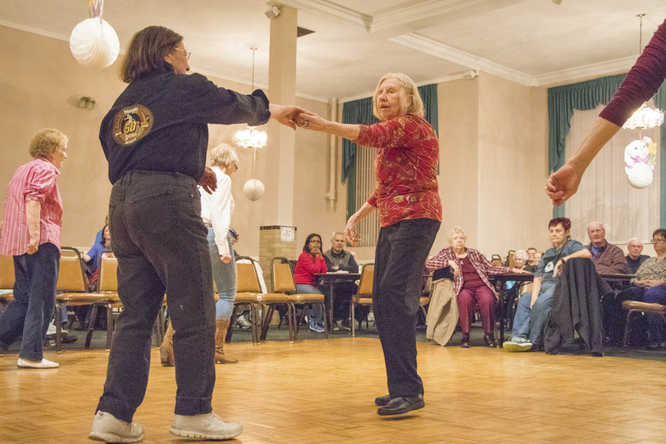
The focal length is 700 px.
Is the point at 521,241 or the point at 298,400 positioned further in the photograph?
the point at 521,241

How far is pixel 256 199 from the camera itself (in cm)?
1085

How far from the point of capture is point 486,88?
37.1ft

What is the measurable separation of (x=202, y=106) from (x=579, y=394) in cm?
226

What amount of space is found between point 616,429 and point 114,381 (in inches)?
66.0

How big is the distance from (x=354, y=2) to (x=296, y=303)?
4.17 meters

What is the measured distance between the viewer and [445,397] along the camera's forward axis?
3.11 meters

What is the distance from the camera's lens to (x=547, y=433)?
228 cm

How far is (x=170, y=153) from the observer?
210cm

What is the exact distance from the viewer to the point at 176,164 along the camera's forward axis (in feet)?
6.91

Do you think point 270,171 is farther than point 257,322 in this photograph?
Yes

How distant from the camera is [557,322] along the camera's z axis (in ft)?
18.4

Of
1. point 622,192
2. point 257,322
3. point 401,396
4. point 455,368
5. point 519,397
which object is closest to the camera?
point 401,396

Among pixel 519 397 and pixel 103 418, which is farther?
pixel 519 397

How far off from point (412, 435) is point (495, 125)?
32.2 ft

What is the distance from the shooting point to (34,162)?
3986 millimetres

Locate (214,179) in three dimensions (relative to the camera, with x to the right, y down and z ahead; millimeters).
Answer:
(-415, -151, 2443)

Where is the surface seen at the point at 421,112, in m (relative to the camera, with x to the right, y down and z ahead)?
(0.37, -0.46, 2.89)

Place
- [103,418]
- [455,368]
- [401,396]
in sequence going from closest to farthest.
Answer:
1. [103,418]
2. [401,396]
3. [455,368]

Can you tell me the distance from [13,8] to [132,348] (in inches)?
322

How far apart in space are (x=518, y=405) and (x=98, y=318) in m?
5.90

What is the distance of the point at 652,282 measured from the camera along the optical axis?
6.24 m

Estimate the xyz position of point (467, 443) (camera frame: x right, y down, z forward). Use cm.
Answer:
(41, 67, 212)
